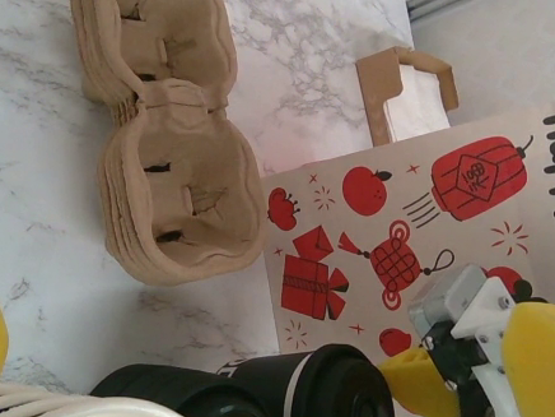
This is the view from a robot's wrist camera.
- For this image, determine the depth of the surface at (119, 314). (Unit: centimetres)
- That's 32.9 cm.
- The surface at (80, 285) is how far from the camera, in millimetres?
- Somewhere near 312 mm.
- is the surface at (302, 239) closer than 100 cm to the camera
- yep
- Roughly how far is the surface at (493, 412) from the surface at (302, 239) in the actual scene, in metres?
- Estimated: 0.206 m.
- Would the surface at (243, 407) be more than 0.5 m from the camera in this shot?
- nope
